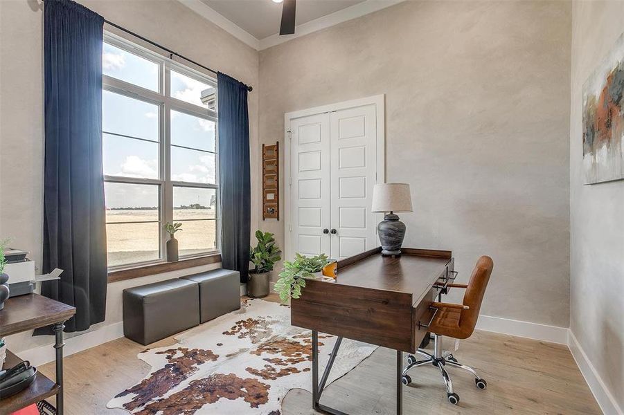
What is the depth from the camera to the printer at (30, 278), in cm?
187.1
